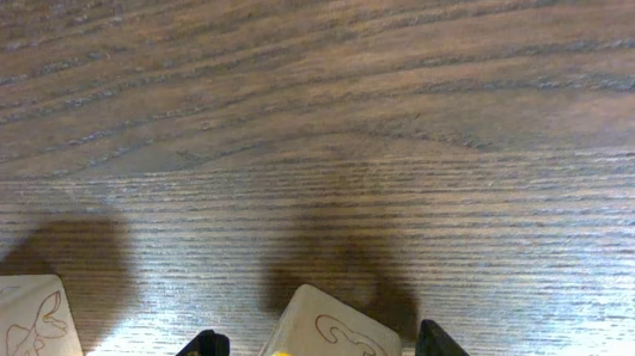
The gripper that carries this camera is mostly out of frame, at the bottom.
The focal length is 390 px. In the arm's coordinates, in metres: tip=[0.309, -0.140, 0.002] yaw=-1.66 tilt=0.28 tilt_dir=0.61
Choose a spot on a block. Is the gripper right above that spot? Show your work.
Block: pixel (2, 345)
Spot straight below the gripper: (304, 350)
Error right in the picture: about -0.075 m
Error up in the picture: about -0.001 m
Picture right, in the arm's axes = (cos(yaw), sin(yaw)) = (cos(-1.66), sin(-1.66)) = (-0.089, -0.996)
Picture up, in the arm's axes = (-sin(yaw), cos(yaw)) = (0.996, -0.089)
Move = error right * picture right + error up * picture up = -0.075 * (-0.089, -0.996) + (-0.001) * (0.996, -0.089) = (0.006, 0.075) m
Target = tip + move = (0.309, -0.140) + (0.006, 0.075) = (0.315, -0.065) m
Length of the move = sqrt(0.006^2 + 0.075^2) = 0.075 m
Lined up (within 0.02 m)? 0.075 >= 0.02, so no
